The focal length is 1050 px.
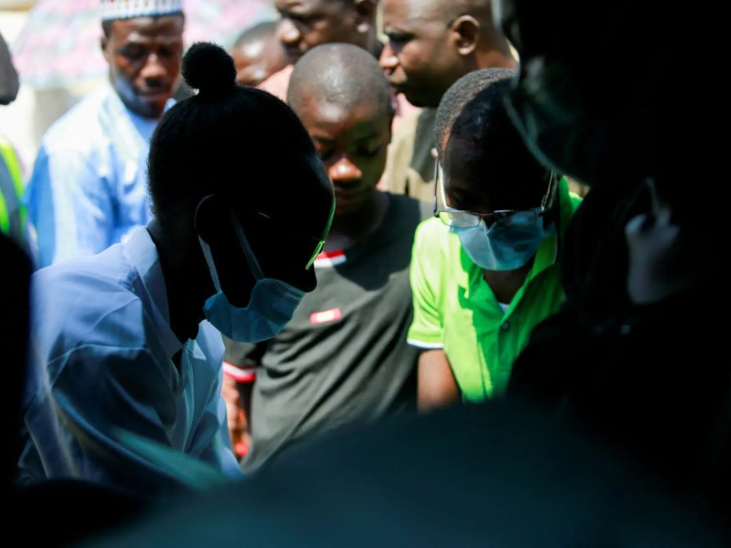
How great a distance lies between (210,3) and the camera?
18.7 feet

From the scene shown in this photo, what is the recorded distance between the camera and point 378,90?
3.47m

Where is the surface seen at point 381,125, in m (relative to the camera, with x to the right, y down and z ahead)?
(0.05, -0.48, 3.41)

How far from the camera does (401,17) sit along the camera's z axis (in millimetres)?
3942

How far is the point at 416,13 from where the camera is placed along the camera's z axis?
3909mm

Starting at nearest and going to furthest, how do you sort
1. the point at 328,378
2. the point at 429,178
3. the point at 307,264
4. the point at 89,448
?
the point at 89,448 < the point at 307,264 < the point at 328,378 < the point at 429,178

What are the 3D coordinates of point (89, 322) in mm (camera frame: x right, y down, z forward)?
(-488, 85, 1850)

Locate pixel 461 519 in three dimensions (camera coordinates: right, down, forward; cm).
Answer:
(6, 15, 66)

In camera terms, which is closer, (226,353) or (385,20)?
(226,353)

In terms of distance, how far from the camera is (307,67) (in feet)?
11.6

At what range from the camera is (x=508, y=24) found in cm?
123

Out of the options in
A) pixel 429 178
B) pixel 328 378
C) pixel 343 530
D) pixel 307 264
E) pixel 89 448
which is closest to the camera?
pixel 343 530

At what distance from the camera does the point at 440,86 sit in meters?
3.87

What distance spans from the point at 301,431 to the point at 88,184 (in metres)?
1.15

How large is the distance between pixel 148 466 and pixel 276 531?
0.65 meters

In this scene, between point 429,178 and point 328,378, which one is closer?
point 328,378

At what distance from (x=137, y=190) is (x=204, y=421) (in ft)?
4.98

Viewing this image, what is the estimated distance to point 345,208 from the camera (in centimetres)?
337

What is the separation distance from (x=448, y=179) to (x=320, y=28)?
200 centimetres

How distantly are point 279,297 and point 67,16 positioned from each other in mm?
3874

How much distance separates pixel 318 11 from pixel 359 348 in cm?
194

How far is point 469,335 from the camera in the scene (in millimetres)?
2793

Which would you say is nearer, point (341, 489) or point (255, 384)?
point (341, 489)
